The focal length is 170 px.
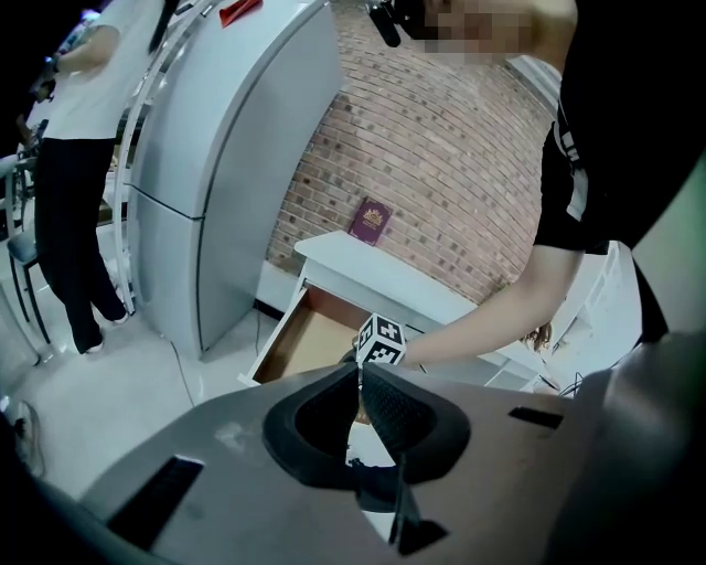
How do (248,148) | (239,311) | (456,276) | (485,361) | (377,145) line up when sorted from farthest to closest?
1. (456,276)
2. (239,311)
3. (377,145)
4. (485,361)
5. (248,148)

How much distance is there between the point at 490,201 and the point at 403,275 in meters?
0.757

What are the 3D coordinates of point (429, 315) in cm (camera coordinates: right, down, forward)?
(18.3, 7.9, 39.5)

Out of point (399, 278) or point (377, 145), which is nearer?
point (399, 278)

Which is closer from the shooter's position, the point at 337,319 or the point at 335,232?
the point at 337,319

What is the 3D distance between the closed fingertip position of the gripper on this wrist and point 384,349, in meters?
0.164

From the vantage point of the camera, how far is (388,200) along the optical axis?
81.8 centimetres

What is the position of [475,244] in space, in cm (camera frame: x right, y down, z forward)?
(71.5, -23.6, 86.5)

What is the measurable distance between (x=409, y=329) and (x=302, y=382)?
17.21 inches

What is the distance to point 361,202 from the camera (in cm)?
83.1

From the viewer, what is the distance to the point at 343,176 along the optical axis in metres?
0.784

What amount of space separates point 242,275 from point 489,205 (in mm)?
1409

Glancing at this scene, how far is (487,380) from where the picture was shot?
1.793 feet

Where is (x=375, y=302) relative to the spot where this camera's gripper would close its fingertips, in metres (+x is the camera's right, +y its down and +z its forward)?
(0.040, -0.004, 0.310)

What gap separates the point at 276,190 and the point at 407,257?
76.4 cm

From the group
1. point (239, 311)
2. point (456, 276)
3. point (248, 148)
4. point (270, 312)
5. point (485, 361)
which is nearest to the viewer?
point (248, 148)

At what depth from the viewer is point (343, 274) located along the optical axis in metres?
0.366

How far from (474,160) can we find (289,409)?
3.895ft

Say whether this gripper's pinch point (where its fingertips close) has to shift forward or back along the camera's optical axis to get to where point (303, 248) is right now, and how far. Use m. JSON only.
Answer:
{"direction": "forward", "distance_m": 0.244}

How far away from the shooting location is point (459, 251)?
88.9 cm

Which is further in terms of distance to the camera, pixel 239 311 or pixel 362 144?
pixel 239 311

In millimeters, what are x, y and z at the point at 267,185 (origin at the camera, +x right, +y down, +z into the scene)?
(-369, -406, 587)

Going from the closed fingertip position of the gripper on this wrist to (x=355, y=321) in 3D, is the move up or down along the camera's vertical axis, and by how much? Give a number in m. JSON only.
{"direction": "down", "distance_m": 0.069}

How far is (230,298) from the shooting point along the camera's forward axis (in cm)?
71.0

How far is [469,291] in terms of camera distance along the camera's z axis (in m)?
0.980

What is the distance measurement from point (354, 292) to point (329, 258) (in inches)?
4.22

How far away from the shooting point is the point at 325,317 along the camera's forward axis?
0.547 meters
